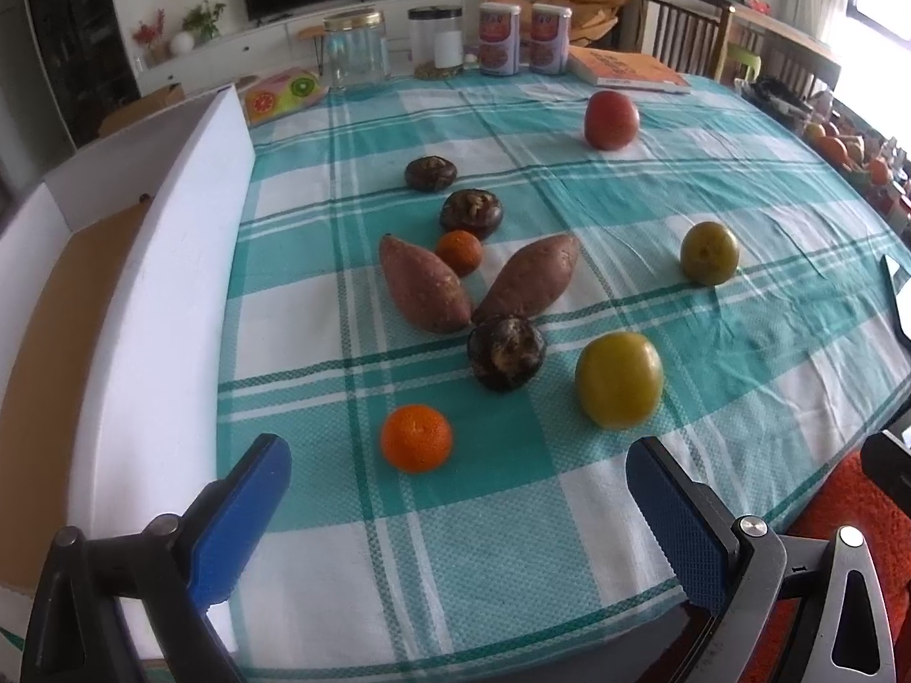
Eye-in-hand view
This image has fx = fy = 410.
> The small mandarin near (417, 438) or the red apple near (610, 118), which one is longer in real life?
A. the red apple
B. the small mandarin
A. the red apple
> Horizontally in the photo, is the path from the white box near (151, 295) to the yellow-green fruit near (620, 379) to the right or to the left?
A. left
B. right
B. right
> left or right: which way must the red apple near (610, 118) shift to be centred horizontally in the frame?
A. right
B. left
B. left
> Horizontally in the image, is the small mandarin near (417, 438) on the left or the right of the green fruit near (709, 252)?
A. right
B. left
B. left
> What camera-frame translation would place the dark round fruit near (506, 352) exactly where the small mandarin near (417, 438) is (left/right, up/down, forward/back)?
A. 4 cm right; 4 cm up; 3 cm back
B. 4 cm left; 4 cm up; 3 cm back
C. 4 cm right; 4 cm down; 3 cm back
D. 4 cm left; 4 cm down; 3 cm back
D. 4 cm left; 4 cm down; 3 cm back
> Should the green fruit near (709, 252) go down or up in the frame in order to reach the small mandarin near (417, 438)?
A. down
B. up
A. down
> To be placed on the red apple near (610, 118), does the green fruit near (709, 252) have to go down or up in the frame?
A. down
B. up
B. up
